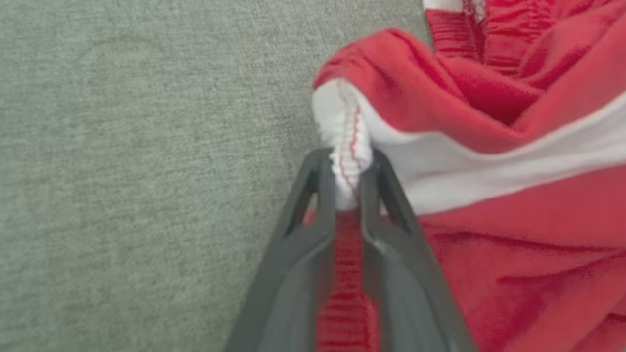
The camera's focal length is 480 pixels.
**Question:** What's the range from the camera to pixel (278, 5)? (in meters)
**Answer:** 0.156 meters

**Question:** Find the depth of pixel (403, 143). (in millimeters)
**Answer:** 98 millimeters

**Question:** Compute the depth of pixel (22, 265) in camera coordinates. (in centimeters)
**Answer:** 10.7 centimeters

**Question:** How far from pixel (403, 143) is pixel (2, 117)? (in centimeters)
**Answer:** 10.1 centimeters

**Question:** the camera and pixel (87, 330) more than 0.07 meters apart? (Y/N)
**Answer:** Y

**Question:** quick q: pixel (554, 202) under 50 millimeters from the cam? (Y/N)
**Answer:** N

